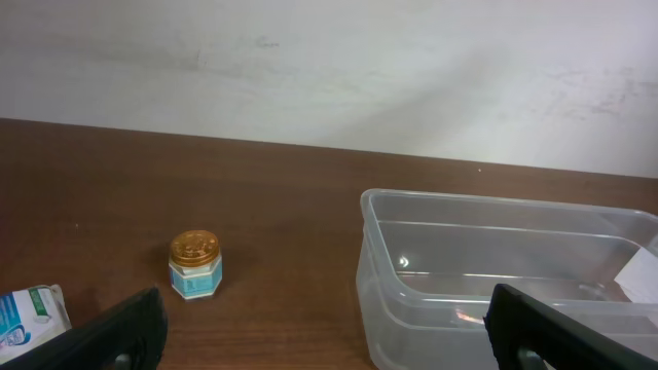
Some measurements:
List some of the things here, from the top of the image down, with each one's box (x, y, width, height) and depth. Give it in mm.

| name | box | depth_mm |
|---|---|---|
| clear plastic bin | [357, 189, 301, 181] | 363 |
| small jar with gold lid | [169, 230, 53, 70] | 275 |
| white blue packet | [0, 285, 71, 80] | 222 |

